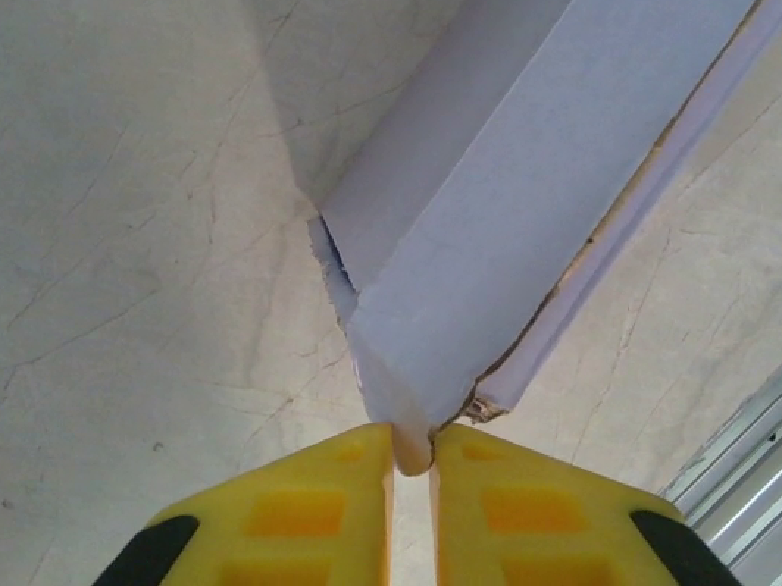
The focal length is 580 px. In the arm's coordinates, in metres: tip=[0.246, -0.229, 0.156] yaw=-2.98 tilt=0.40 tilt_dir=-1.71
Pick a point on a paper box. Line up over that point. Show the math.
Paper box: pixel (563, 147)
Spot straight below the gripper: (365, 300)
Gap right in the image ≈ 0.026 m
Gap up in the image ≈ 0.048 m
Image right, in the arm's axes = (cos(yaw), sin(yaw)) = (cos(-2.98), sin(-2.98)) = (-0.987, -0.161)
Image up, in the arm's axes = (-sin(yaw), cos(yaw)) = (0.161, -0.987)
Move = gap right × image right + gap up × image up = 0.026 × (-0.987, -0.161) + 0.048 × (0.161, -0.987) = (-0.018, -0.052) m
New position = tip + move = (0.246, -0.229) + (-0.018, -0.052) = (0.228, -0.281) m
Distance to move = √((-0.018)² + (-0.052)²) = 0.055 m
Lined up before moving (within 0.02 m)? 0.055 ≥ 0.02, so no
